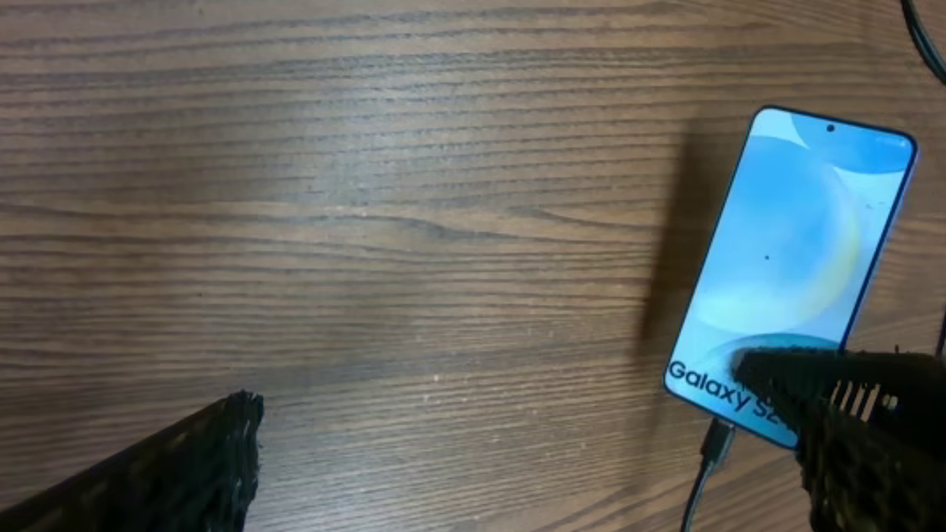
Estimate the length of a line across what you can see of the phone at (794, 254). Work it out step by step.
Real size ≈ 15.7 cm
Edge pixels: (736, 424), (841, 120)
Apparent size = √((841 − 736)² + (424 − 120)²) = 322 px
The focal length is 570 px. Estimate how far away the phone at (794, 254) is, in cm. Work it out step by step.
Distance = focal length × real size / apparent size = 570 × 15.7 / 322 = 27.8 cm
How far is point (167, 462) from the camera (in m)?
0.074
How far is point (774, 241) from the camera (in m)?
0.282
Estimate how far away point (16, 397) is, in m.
0.212
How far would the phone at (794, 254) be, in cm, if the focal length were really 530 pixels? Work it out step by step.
Distance = focal length × real size / apparent size = 530 × 15.7 / 322 = 25.8 cm
